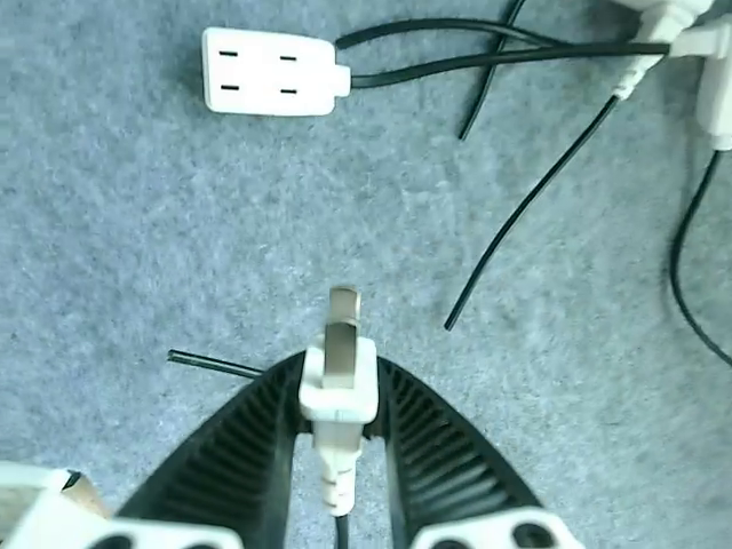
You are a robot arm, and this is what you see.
<question>I'd like the distance from the camera to the white outlet block at <272, 71>.</question>
<answer>19.9 cm</answer>
<question>Find the distance between the surface at <488, 455> and the camera.</question>
<answer>9.3 cm</answer>
<question>Guess how far the white two-prong plug at <337, 379> is from the lens.</question>
<answer>11.0 cm</answer>
<question>Who is nearer to the camera, the surface at <399, 374> or the surface at <60, 351>?</question>
<answer>the surface at <399, 374></answer>
<question>distance camera the surface at <657, 270></question>
<answer>27.0 cm</answer>
<question>How far into the scene is the surface at <8, 408>, counting from the camera?</question>
<answer>23.8 cm</answer>
<question>What is the distance between the camera and the surface at <55, 428>?</question>
<answer>24.5 cm</answer>
<question>Depth to the surface at <262, 243>, please.</question>
<answer>23.7 cm</answer>
